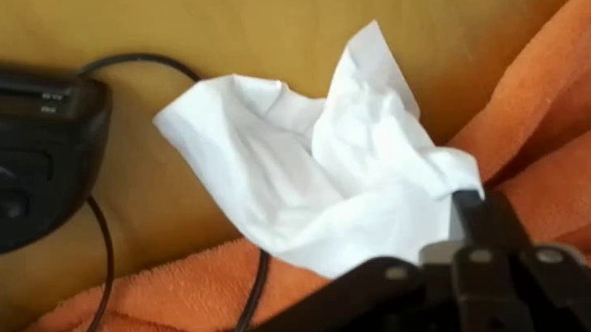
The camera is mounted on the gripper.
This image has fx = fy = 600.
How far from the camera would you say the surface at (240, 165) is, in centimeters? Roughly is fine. 23 cm.
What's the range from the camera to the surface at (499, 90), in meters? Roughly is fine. 0.29 m.
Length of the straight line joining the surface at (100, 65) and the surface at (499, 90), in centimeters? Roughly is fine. 18 cm.
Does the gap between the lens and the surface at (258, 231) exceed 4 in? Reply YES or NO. YES.
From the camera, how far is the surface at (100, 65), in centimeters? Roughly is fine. 24 cm.
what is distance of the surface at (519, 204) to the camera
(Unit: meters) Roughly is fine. 0.28 m.
